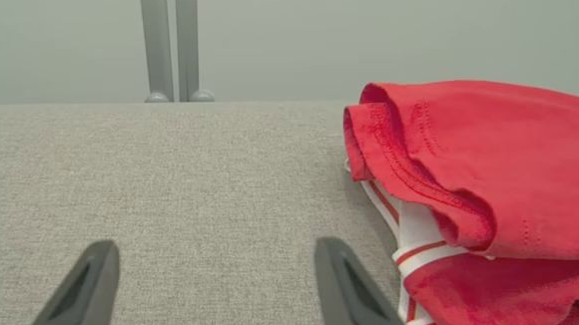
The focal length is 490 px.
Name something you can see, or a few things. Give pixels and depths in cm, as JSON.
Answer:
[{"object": "garment", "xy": [568, 217], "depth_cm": 21.4}]

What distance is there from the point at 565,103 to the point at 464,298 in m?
0.158

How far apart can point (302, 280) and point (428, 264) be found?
0.060 m

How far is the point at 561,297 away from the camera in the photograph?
0.212 metres

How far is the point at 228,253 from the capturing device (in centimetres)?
26.2

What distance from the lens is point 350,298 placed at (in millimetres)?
89

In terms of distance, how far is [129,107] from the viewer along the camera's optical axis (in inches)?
17.16

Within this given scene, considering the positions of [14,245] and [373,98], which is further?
[373,98]

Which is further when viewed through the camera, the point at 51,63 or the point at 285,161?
the point at 51,63

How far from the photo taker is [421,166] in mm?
272

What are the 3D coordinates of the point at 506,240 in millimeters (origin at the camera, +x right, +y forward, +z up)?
(80, 199, -30)

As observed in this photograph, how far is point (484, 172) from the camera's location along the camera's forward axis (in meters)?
0.249

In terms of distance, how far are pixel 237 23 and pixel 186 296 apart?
22.21 inches

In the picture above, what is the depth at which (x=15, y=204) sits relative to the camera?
0.907 ft

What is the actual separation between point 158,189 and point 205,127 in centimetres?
10.2

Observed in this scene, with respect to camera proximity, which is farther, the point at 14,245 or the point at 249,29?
the point at 249,29

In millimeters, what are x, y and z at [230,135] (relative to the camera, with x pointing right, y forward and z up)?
(-47, 385, 21)

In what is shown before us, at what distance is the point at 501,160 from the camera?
263mm
